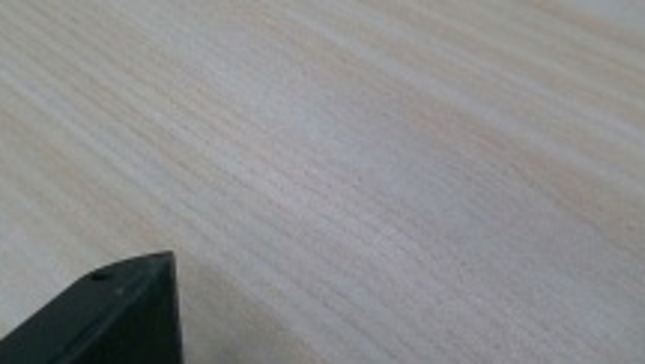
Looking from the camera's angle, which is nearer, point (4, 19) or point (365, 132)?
point (365, 132)

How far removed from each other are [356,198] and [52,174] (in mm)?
57

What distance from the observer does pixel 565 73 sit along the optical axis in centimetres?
12.8

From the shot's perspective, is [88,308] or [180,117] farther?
[180,117]

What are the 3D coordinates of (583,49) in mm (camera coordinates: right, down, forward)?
(54, -27, 131)

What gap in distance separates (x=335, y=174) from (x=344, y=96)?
0.018 metres

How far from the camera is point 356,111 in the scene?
0.127m

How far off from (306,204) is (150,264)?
0.039 meters

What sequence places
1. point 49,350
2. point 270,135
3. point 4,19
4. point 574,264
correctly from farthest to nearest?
point 4,19 > point 270,135 > point 574,264 > point 49,350

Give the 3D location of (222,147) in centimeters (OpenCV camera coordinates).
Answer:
(-1.8, -0.6, 12.6)

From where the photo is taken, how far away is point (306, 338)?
0.104 meters

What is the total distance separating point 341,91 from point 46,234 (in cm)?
6.0

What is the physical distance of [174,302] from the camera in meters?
0.088

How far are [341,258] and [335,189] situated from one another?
0.014 m

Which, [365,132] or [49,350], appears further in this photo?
[365,132]

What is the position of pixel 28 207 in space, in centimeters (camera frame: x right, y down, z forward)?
(-5.2, 0.5, 12.3)

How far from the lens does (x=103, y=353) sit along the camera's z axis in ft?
0.228

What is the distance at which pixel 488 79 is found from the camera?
12.9cm

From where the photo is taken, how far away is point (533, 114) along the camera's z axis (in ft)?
0.404

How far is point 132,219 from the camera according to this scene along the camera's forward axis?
11.9cm

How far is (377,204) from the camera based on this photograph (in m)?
0.116

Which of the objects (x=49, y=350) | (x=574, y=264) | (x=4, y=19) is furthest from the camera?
(x=4, y=19)
